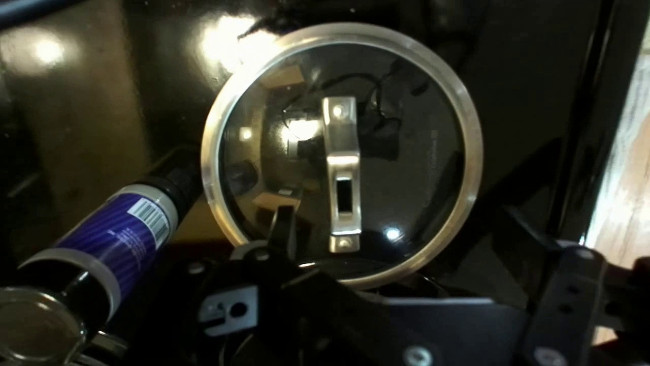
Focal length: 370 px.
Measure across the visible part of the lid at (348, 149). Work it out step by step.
Real span ~ 17.6 cm
Endpoints: (214, 103), (476, 194)
Apparent span = sqrt((476 - 214)**2 + (194 - 103)**2) = 277 px
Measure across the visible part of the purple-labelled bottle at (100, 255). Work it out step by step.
Real span ~ 4.2 cm
Endpoints: (73, 228), (133, 287)
Apparent span = sqrt((133 - 73)**2 + (287 - 228)**2) = 84 px
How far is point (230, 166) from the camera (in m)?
0.25
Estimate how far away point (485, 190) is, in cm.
25.4
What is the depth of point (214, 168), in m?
0.24
